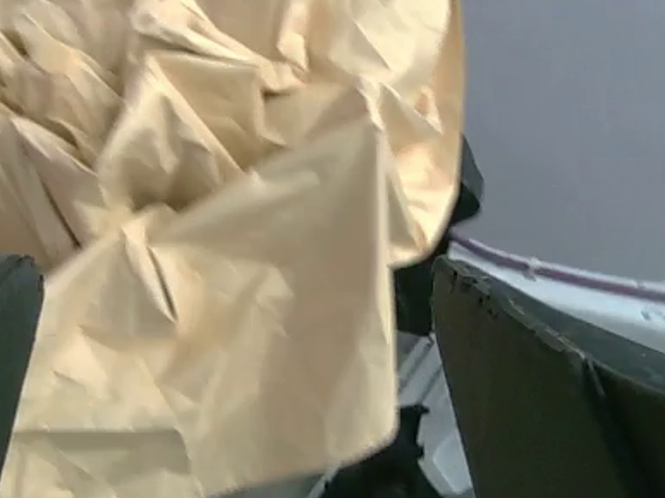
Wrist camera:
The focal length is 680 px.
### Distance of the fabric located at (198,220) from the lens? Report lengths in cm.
26.6cm.

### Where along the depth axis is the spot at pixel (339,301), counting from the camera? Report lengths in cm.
27.9cm.

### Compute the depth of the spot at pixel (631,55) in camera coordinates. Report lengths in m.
0.708m.

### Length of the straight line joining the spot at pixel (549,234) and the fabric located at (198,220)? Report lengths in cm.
64.5cm.

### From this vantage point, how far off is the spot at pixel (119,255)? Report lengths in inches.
10.1in.

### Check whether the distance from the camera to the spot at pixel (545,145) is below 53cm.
No.

